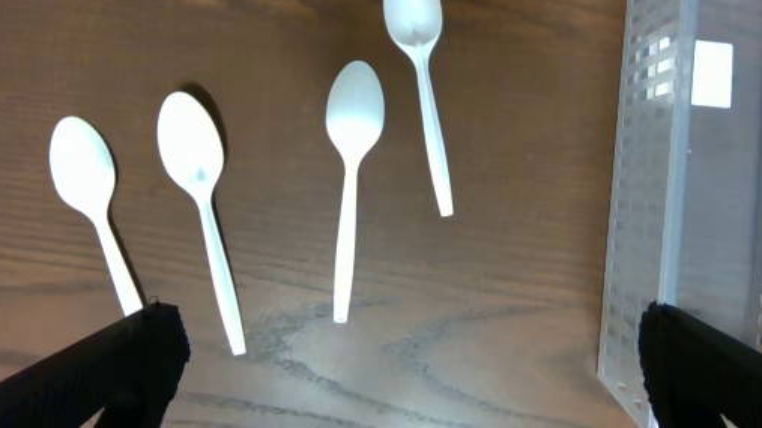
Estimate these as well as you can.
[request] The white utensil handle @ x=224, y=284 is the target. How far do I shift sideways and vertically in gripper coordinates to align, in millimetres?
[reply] left: 115 mm / down: 136 mm
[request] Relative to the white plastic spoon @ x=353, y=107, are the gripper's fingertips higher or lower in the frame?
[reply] lower
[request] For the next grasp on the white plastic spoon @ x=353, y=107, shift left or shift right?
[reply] left
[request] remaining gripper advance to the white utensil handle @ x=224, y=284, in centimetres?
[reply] 17.2 cm
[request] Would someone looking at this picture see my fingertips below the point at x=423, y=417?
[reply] no
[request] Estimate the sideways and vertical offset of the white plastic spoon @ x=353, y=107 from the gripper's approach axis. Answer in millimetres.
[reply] left: 34 mm / down: 37 mm
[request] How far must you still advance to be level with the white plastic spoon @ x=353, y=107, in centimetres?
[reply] 22.7 cm
